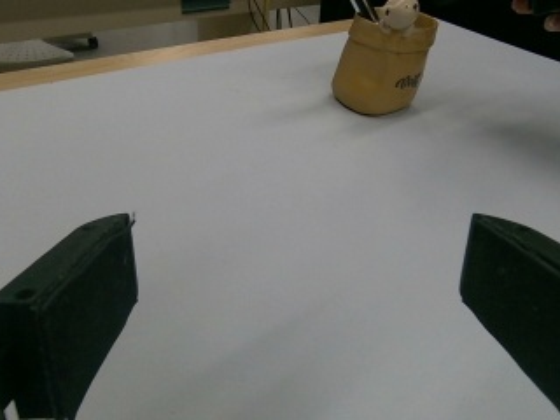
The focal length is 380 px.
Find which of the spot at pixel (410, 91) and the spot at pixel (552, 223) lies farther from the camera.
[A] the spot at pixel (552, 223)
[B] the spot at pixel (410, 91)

[B]

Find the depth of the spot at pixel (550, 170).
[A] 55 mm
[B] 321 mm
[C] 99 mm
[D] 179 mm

[B]

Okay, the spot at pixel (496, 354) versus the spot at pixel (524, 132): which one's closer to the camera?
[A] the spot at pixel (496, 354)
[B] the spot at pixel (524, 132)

[A]

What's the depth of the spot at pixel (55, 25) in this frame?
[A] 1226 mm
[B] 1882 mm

[A]

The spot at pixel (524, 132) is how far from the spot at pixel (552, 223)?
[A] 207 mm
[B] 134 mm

[B]

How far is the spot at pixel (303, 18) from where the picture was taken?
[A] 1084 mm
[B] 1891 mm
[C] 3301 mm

[B]

